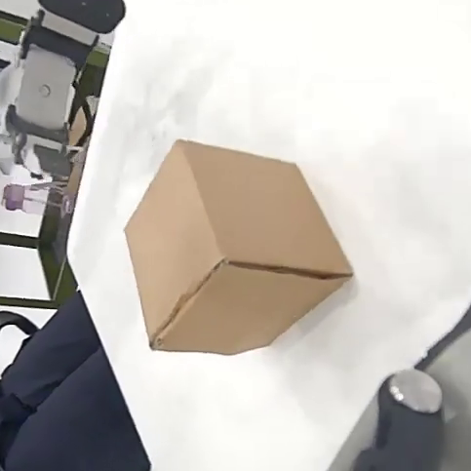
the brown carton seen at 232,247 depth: 20.8 centimeters.
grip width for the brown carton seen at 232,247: 10.9 centimeters.
